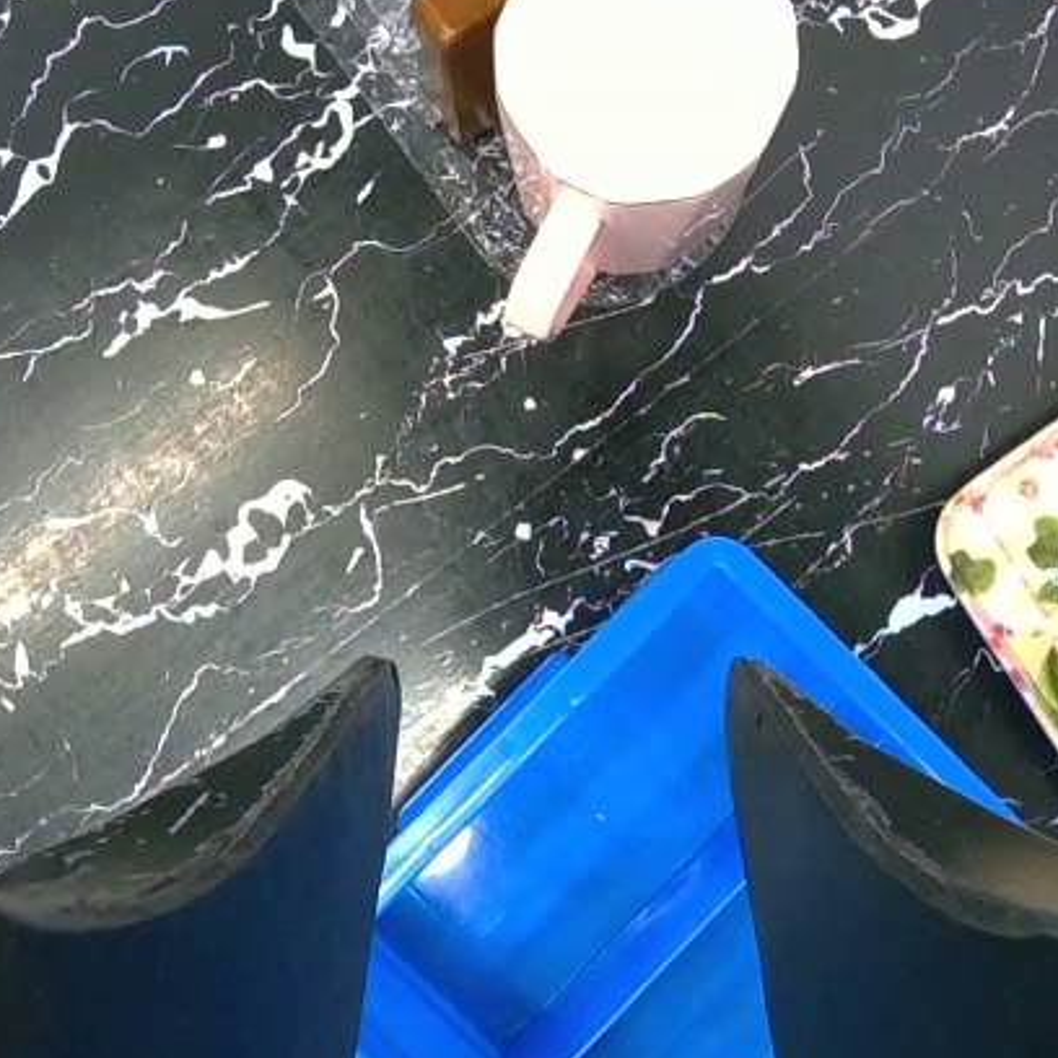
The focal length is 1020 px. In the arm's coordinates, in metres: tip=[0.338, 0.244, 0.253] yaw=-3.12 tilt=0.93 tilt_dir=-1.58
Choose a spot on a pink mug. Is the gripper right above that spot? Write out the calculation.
Pink mug: at (646, 40)
Going straight down, the gripper lands at: (548, 655)
Offset right in the picture ≈ 0.028 m
Offset up in the picture ≈ 0.167 m
Picture right, in the arm's axes = (cos(yaw), sin(yaw)) = (cos(-3.12), sin(-3.12)) = (-1.000, -0.022)
Picture up, in the arm's axes = (-sin(yaw), cos(yaw)) = (0.022, -1.000)
Move = offset right * picture right + offset up * picture up = 0.028 * (-1.000, -0.022) + 0.167 * (0.022, -1.000) = (-0.024, -0.168) m
Target = tip + move = (0.338, 0.244) + (-0.024, -0.168) = (0.314, 0.076) m
Length of the move = sqrt((-0.024)^2 + (-0.168)^2) = 0.170 m
Lined up (within 0.02 m)? 0.170 >= 0.02, so no
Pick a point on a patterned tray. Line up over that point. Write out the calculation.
Patterned tray: at (1030, 535)
Going straight down, the gripper lands at: (548, 655)
Offset right in the picture ≈ 0.189 m
Offset up in the picture ≈ 0.043 m
Picture right, in the arm's axes = (cos(yaw), sin(yaw)) = (cos(-3.12), sin(-3.12)) = (-1.000, -0.022)
Picture up, in the arm's axes = (-sin(yaw), cos(yaw)) = (0.022, -1.000)
Move = offset right * picture right + offset up * picture up = 0.189 * (-1.000, -0.022) + 0.043 * (0.022, -1.000) = (-0.188, -0.047) m
Target = tip + move = (0.338, 0.244) + (-0.188, -0.047) = (0.150, 0.197) m
Length of the move = sqrt((-0.188)^2 + (-0.047)^2) = 0.194 m
Already lined up (within 0.02 m)? 0.194 >= 0.02, so no
